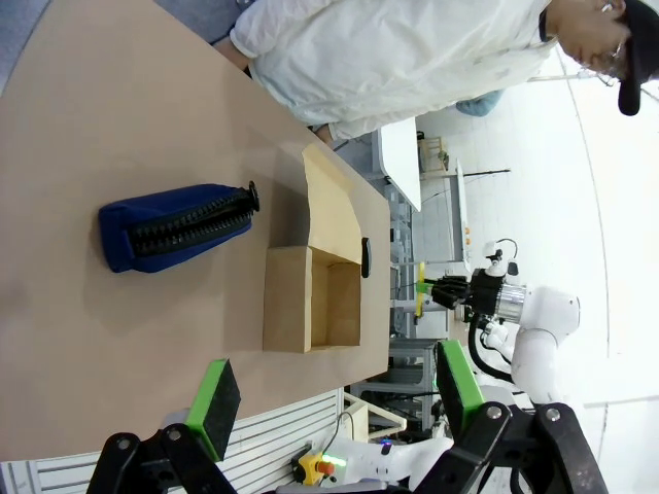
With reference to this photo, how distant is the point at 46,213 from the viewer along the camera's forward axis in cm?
30.3

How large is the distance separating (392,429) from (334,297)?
1.052 m

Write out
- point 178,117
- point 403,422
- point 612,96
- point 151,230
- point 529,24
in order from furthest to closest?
point 612,96 → point 403,422 → point 529,24 → point 178,117 → point 151,230

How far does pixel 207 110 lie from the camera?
0.528 m

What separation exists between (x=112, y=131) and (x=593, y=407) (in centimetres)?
477.5

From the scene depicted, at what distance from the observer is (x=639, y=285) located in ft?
10.632

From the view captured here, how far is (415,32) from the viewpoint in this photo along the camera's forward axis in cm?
58.5

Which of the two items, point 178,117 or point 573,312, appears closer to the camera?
point 178,117

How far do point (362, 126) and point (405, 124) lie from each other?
843 millimetres

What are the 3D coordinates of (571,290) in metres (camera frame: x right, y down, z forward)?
(2.761, 0.433, 3.637)

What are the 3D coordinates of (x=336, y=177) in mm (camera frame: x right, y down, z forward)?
(12, -162, 790)

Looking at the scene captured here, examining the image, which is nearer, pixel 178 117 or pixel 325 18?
pixel 178 117

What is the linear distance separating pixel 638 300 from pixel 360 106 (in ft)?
14.228

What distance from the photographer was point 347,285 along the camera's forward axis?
33.54 inches

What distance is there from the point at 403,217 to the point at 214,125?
3.832 metres

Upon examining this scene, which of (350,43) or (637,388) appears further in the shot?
(637,388)

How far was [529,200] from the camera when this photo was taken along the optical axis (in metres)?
4.015

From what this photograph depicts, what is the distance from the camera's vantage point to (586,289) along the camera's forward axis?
3.555 m

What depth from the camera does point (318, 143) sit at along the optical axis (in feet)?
2.803

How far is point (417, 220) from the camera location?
173.19 inches

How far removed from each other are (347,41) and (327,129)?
28.7 centimetres

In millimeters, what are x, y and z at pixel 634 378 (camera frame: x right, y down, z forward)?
(3505, 1445, 3094)

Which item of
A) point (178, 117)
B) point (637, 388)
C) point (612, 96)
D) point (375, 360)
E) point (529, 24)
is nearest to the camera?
point (178, 117)
